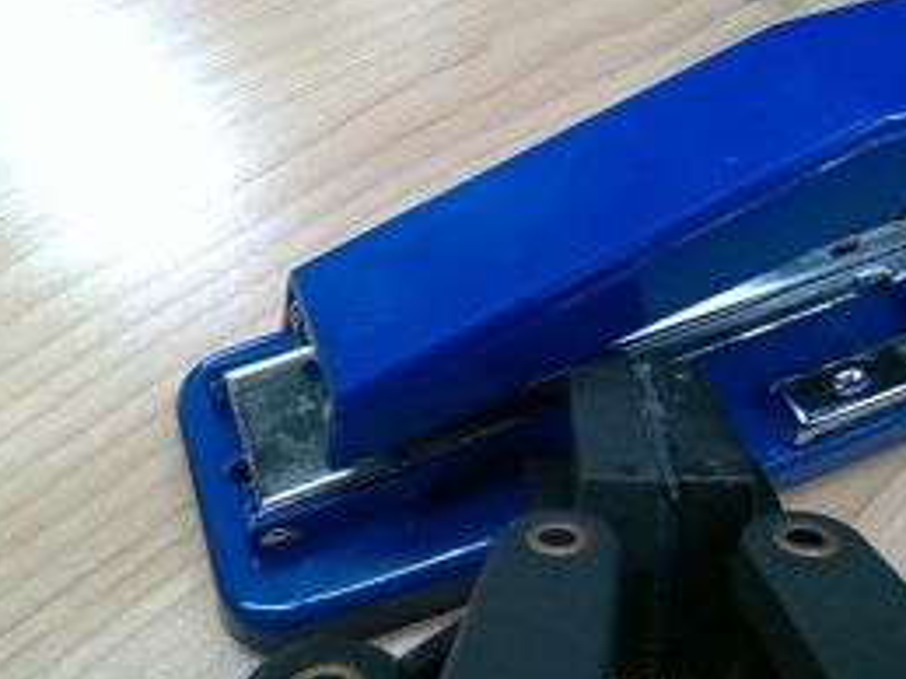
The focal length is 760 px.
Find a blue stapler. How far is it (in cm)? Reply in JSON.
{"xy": [701, 229], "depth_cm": 8.8}
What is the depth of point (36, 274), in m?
0.137
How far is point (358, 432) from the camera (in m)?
0.092
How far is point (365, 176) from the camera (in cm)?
15.9
